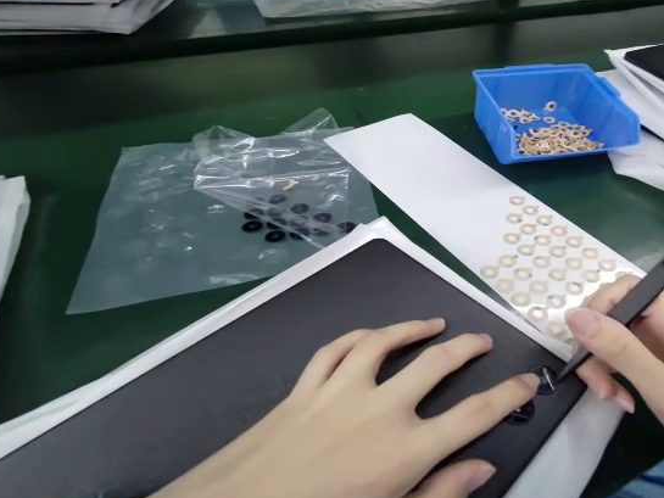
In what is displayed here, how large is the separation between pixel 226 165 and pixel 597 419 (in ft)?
1.176

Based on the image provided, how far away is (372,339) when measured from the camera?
17.2 cm

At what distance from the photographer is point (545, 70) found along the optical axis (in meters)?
0.300

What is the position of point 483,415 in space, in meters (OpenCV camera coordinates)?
(0.058, 0.086, 0.148)

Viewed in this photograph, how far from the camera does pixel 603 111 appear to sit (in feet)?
0.910

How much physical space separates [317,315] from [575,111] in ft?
1.175

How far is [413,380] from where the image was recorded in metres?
0.156

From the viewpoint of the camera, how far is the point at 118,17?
0.590 meters

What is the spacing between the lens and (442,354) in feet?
0.511

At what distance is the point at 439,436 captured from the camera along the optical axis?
14.6 cm

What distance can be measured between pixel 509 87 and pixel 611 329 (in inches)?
12.56

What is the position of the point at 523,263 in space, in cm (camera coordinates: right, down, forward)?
(13.4, 1.7, 25.2)

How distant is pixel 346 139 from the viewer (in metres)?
0.369

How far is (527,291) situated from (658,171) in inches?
7.40

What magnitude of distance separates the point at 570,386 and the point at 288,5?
805mm

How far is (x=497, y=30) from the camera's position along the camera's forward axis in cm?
89.2

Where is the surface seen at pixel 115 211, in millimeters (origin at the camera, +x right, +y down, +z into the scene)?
(-156, -43, 370)
